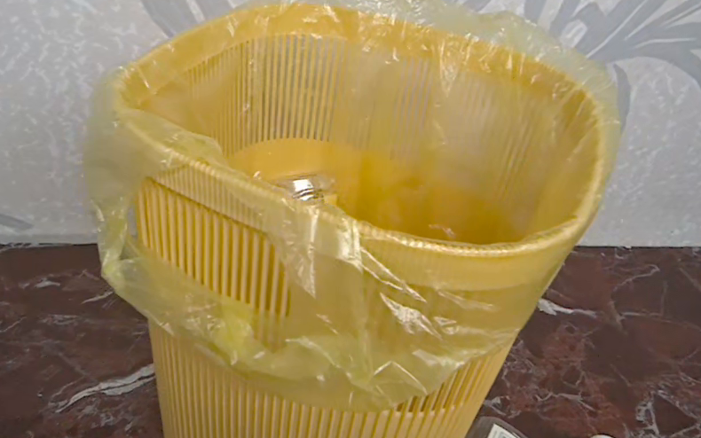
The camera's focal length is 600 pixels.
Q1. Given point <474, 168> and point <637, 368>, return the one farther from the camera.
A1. point <637, 368>

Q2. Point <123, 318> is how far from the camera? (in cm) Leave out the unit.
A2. 57.5

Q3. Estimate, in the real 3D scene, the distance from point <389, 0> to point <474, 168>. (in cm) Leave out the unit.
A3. 13.2

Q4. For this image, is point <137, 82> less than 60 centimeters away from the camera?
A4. Yes.

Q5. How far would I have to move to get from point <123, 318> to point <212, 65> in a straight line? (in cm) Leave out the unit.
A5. 29.4

